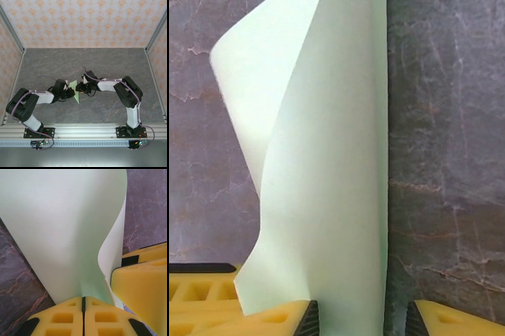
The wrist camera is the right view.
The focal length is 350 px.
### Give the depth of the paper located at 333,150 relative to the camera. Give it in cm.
Depth: 8.8 cm.

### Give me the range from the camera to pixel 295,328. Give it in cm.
7.3 cm.

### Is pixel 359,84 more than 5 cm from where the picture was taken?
yes

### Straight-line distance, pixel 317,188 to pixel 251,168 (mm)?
It's about 54 mm.

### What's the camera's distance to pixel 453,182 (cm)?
About 7.7 cm.

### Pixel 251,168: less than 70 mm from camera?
no

